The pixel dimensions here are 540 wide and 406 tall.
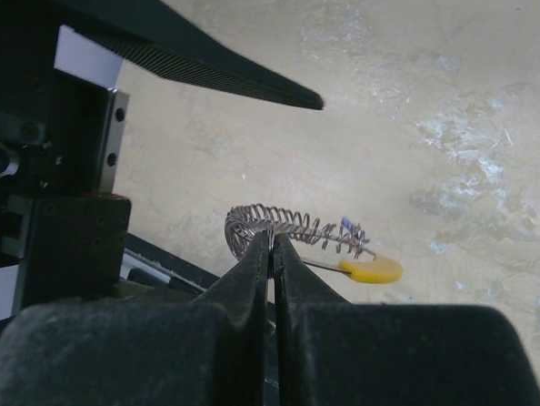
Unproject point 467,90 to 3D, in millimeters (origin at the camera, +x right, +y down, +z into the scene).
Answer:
(224, -127, 397)

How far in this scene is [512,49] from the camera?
0.382 m

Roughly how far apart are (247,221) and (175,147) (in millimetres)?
399

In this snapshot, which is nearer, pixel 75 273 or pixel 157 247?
pixel 75 273

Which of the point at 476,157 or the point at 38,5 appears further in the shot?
the point at 476,157

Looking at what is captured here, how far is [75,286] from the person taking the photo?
0.488 ft

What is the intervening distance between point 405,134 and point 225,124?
0.807ft

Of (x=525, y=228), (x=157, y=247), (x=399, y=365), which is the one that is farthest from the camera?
(x=157, y=247)

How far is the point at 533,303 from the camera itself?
0.357 m

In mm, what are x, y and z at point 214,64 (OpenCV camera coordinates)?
(-18, -45, 115)

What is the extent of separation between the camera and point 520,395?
29 millimetres

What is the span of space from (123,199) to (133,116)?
469 mm

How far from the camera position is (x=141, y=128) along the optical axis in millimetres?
575

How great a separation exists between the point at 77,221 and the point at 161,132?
1.453 ft

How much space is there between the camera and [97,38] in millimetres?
111

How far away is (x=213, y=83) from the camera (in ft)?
0.446

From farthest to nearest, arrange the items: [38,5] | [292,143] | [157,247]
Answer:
[157,247] > [292,143] > [38,5]

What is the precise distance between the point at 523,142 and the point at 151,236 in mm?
500

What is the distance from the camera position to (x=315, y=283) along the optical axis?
92 mm

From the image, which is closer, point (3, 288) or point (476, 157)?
point (476, 157)

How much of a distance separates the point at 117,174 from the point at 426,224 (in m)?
0.472

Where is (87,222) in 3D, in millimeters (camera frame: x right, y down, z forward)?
(-75, 8, 148)

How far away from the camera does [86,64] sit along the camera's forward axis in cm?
58.0
